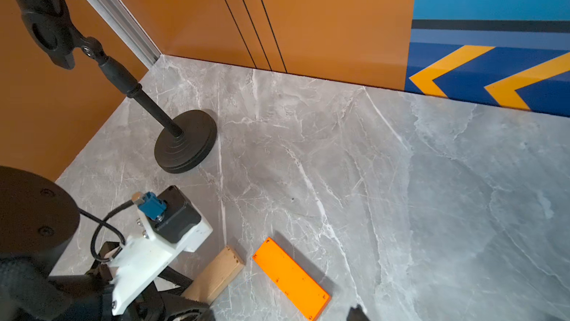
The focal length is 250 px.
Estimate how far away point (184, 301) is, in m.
0.234
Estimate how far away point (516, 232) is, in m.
0.219
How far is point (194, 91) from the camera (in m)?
0.483
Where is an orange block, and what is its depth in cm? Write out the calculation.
Position in the image: (294, 281)
Edges: (258, 249), (322, 310)
Size in the image = sqrt((322 - 258)^2 + (310 - 249)^2) = 88 px
Real size ≈ 8.8 cm
Depth = focal length * real size / size in the image = 250 * 8.8 / 88 = 25.0 cm
